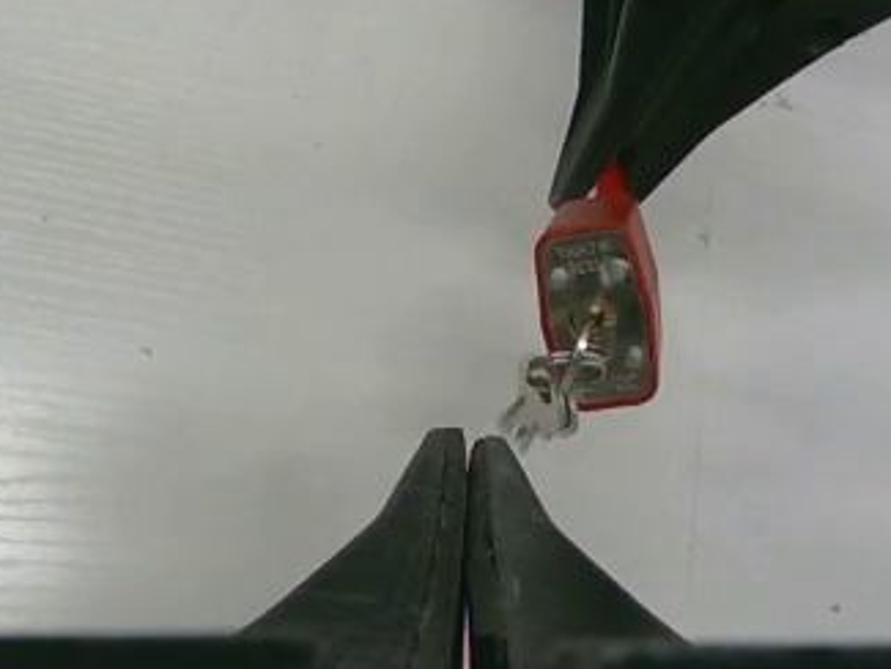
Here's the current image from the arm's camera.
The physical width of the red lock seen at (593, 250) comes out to 20 mm.
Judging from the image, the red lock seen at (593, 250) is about 39 mm long.
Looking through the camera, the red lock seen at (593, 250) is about 186 mm away.
